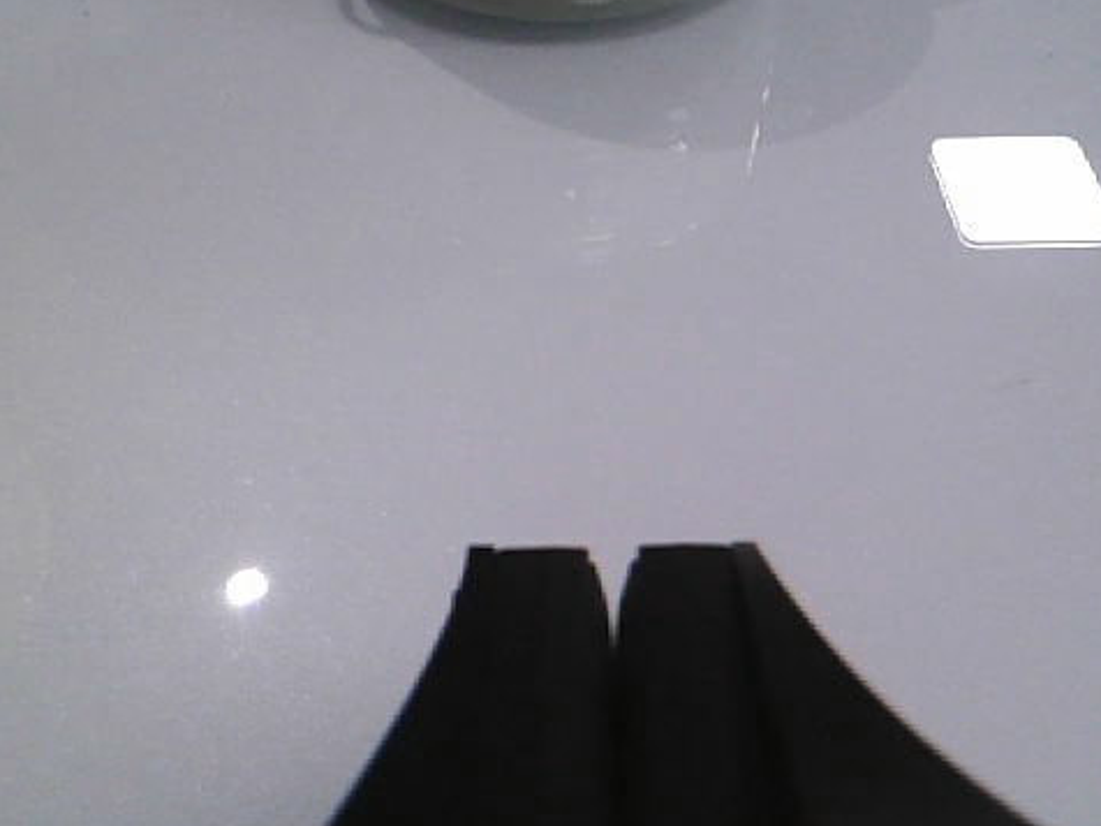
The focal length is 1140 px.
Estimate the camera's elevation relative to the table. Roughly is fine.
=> The camera is at 0.31 m.
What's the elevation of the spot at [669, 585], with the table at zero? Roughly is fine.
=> Its height is 0.21 m.
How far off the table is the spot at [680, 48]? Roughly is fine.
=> It's 0.00 m up.
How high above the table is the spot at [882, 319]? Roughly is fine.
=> It's 0.00 m up.
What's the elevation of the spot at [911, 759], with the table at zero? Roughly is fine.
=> Its height is 0.23 m.
